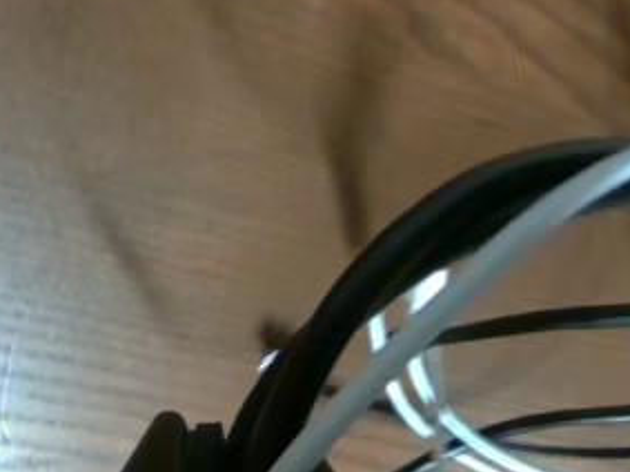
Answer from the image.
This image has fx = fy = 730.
* **the spot at (27, 317) or the spot at (241, 352) nearer camera:** the spot at (27, 317)
* **the spot at (357, 54) or the spot at (56, 52) nearer camera:** the spot at (56, 52)
* **the spot at (317, 96) or the spot at (114, 74) nearer camera:** the spot at (114, 74)
* **the spot at (85, 381) distance from lens:** 25.2 cm
* **true distance the spot at (27, 317) to the spot at (317, 96):** 12.6 cm
